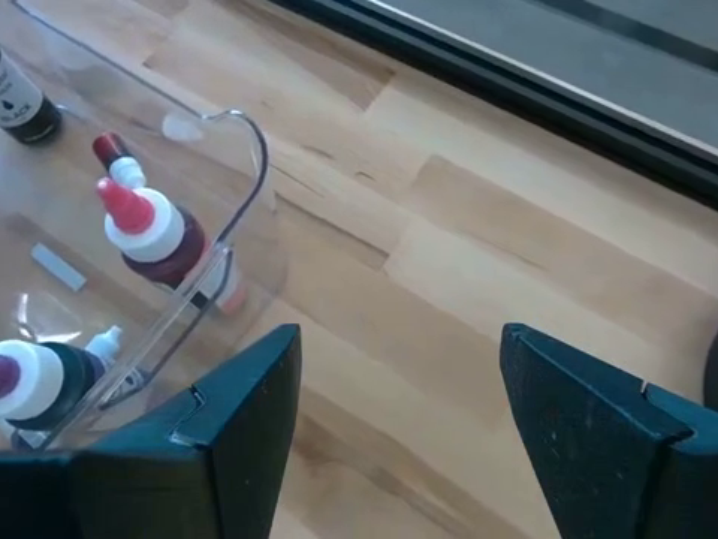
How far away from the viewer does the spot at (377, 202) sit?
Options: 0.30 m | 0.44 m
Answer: 0.30 m
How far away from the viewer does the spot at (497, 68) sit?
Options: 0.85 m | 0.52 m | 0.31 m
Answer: 0.31 m
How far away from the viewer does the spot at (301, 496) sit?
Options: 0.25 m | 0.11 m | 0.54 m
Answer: 0.25 m
